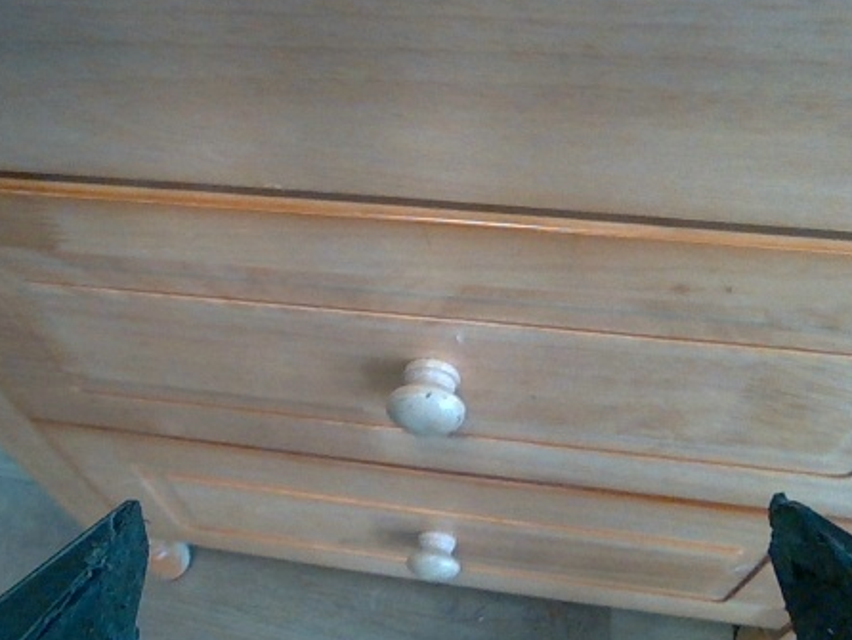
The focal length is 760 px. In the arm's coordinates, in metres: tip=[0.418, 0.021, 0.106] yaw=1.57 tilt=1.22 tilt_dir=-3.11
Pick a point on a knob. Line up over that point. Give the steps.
Knob: pixel (425, 398)
Spot straight below the gripper: below the image
Offset right in the image: about -0.005 m
Offset up in the image: about 0.090 m
Image right, in the arm's axes = (cos(yaw), sin(yaw)) = (cos(1.57), sin(1.57)) = (0.001, 1.000)
Image up, in the arm's axes = (-sin(yaw), cos(yaw)) = (-1.000, 0.001)
Move = offset right * image right + offset up * image up = -0.005 * (0.001, 1.000) + 0.090 * (-1.000, 0.001) = (-0.090, -0.005) m
New position = tip + move = (0.418, 0.021) + (-0.090, -0.005) = (0.328, 0.016) m
Length of the move = sqrt((-0.090)^2 + (-0.005)^2) = 0.090 m
Lined up already (within 0.02 m)? 0.090 >= 0.02, so no
